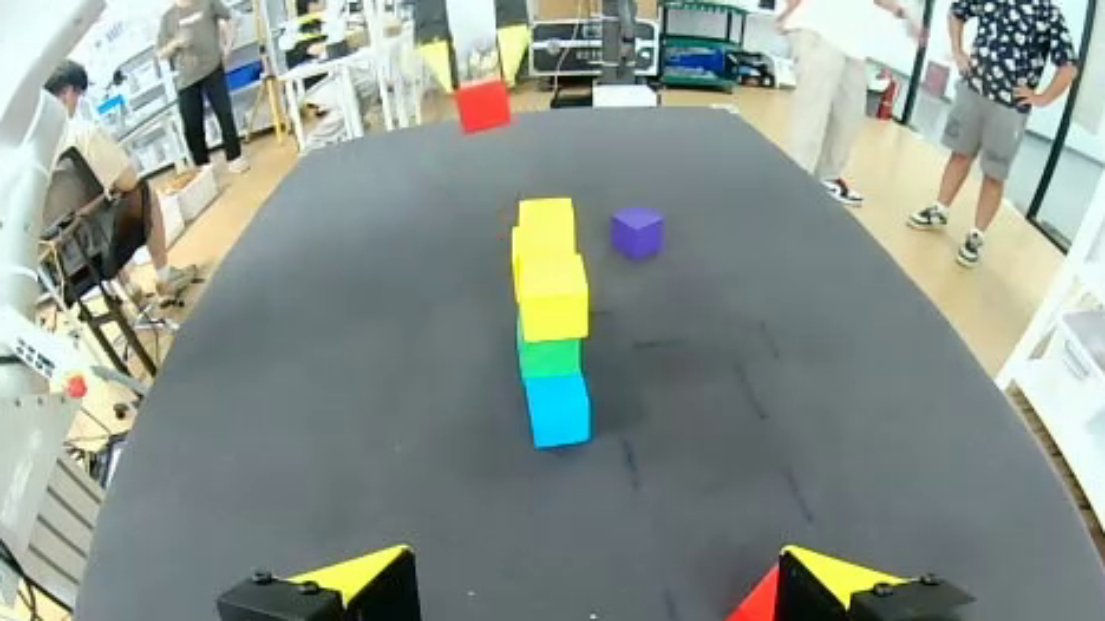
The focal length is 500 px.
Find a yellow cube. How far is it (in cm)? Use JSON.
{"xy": [556, 289], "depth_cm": 21.7}
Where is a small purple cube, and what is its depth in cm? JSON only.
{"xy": [633, 225], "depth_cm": 37.6}
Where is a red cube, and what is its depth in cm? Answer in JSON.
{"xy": [482, 102], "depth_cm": 26.3}
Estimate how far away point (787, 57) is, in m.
3.645
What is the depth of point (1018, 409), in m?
1.201
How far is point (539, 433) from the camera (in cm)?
25.9
